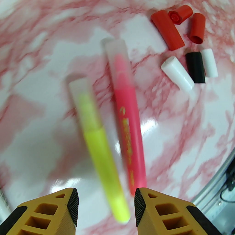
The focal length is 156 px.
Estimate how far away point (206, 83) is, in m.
0.14
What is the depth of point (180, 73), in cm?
11.4
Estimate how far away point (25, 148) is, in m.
0.11
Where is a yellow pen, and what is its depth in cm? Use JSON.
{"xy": [101, 151], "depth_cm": 10.7}
